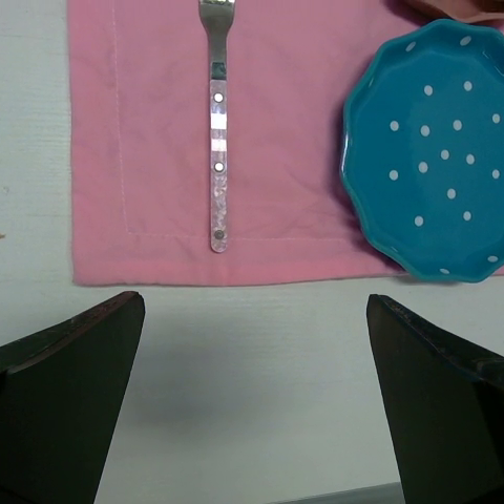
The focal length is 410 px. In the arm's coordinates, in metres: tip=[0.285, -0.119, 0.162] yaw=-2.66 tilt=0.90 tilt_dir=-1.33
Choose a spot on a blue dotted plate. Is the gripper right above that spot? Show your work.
Blue dotted plate: at (455, 137)
Where the gripper would land: (203, 276)
Gap right in the picture: about 0.196 m
Gap up in the picture: about 0.107 m
Picture right, in the arm's axes = (cos(yaw), sin(yaw)) = (cos(-2.66), sin(-2.66)) = (-0.886, -0.463)
Picture up, in the arm's axes = (-sin(yaw), cos(yaw)) = (0.463, -0.886)
Move = gap right * picture right + gap up * picture up = 0.196 * (-0.886, -0.463) + 0.107 * (0.463, -0.886) = (-0.124, -0.186) m
Target = tip + move = (0.285, -0.119) + (-0.124, -0.186) = (0.161, -0.305) m
Length of the move = sqrt((-0.124)^2 + (-0.186)^2) = 0.224 m
Lined up (within 0.02 m)? 0.224 >= 0.02, so no
